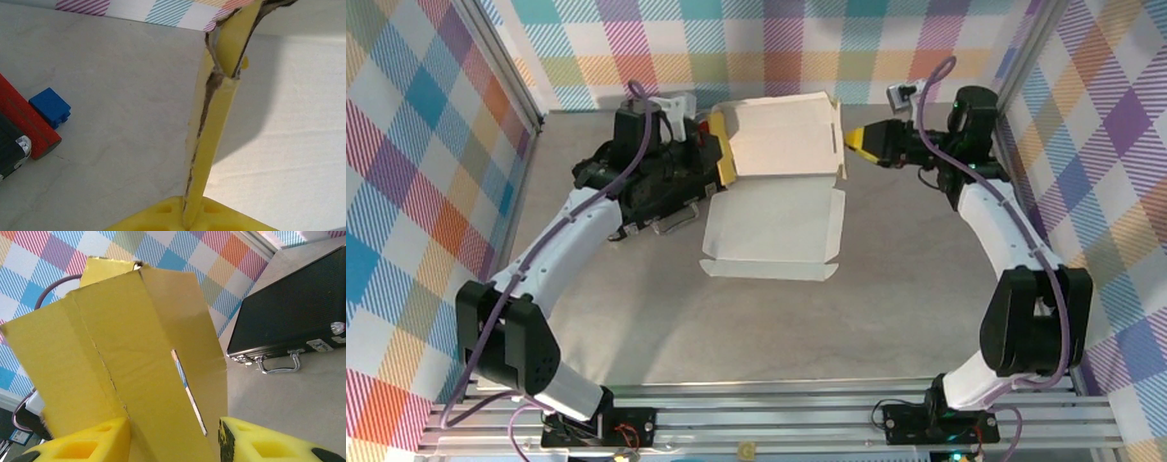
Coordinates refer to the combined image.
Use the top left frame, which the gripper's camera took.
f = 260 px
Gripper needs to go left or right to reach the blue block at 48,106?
left

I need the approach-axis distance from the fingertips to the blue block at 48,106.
approximately 223 mm

